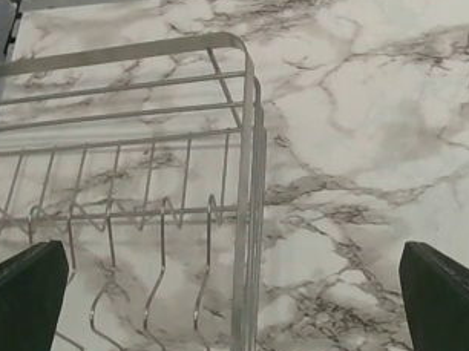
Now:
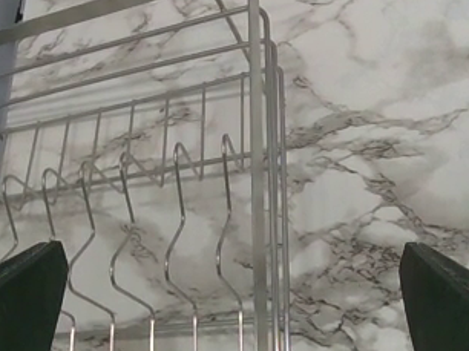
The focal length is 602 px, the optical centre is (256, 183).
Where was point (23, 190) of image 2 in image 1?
[2, 217]
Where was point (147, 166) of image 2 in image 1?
[127, 206]
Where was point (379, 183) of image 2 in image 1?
[346, 246]
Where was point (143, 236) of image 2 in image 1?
[117, 274]
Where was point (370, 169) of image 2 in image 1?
[339, 232]
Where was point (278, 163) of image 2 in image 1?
[256, 217]
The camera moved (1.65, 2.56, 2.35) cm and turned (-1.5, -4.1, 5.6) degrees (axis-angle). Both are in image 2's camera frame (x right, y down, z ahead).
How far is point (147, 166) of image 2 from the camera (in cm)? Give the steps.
In image 1: (127, 206)
Lens distortion: small
Corrected for the turn = (127, 206) rotated by (1.5, 4.1, -5.6) degrees = (174, 200)
Shift in y = 200 - 166 = 34 px
Pixels from centre = 200 - 183 = 17 px
Depth = (focal length * move down - pixels from centre * move ahead) / shift = (602 * 2.56 - 17 * 2.35) / 34 = (1541.12 - 39.95) / 34 = 1501.17 / 34 = 44.2 cm
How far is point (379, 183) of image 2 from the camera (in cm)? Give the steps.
In image 1: (346, 246)
Lens distortion: small
Corrected for the turn = (346, 246) rotated by (1.5, 4.1, -5.6) degrees = (395, 220)
Shift in y = 220 - 183 = 37 px
Pixels from centre = 220 - 183 = 37 px
Depth = (focal length * move down - pixels from centre * move ahead) / shift = (602 * 2.56 - 37 * 2.35) / 37 = (1541.12 - 86.95) / 37 = 1454.17 / 37 = 39.3 cm
